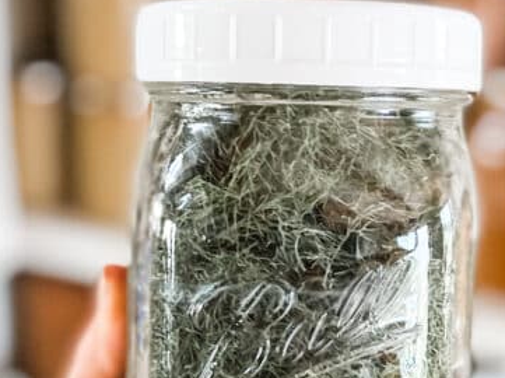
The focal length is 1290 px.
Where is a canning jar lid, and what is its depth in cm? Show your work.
Pixel: (311, 44)
Edges: (139, 38), (480, 49)
Size in pixels = √((480 − 139)² + (49 − 38)²) = 341 px
Real size ≈ 9.2 cm
Distance from the camera = focal length × real size / size in pixels = 1290 × 9.2 / 341 = 34.8 cm
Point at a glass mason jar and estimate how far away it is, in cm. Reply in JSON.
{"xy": [301, 338], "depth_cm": 34.8}
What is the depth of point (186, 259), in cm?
35.9
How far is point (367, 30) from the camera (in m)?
0.346
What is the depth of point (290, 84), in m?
0.349
